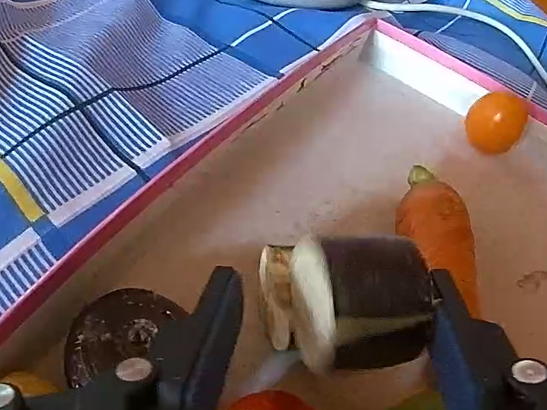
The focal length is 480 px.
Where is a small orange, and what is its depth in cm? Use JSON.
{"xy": [498, 115], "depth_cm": 24.8}
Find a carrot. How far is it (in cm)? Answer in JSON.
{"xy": [433, 216], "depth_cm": 17.0}
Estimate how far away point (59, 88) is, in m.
0.190
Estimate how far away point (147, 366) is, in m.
0.074
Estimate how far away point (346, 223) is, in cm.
19.2
